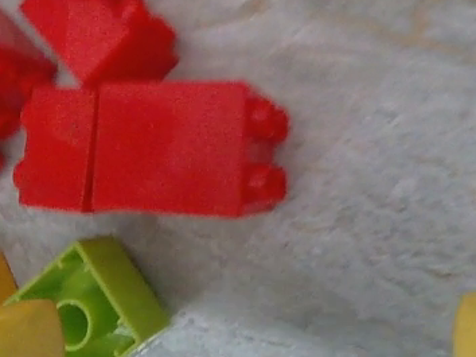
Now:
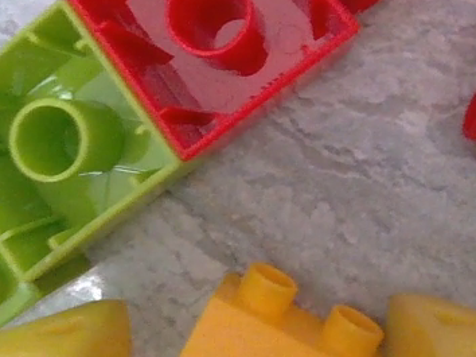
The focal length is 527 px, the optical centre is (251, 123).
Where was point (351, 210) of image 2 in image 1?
[31, 250]
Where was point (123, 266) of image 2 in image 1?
out of view
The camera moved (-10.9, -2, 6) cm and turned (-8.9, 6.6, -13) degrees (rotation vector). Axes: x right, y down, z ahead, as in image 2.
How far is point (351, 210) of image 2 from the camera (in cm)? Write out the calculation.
Match in image 1: (31, 250)
Lens distortion: small
Corrected for the turn = (31, 250) rotated by (8.9, -6.6, 13) degrees = (-54, 110)
Shift in x = -54 − 351 = -405 px
Pixels from centre = -54 − 251 = -305 px
Depth = (focal length × move right − pixels from centre × move ahead) ÷ shift = (527 × (-10.9) − (-305) × 6) ÷ (-405) = (-5744.3 − (-1830)) ÷ (-405) = -3914.3 ÷ (-405) = 9.7 cm
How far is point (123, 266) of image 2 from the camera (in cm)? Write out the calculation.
Match in image 1: out of view, so can't triangulate
Depth ≈ 10.1 cm
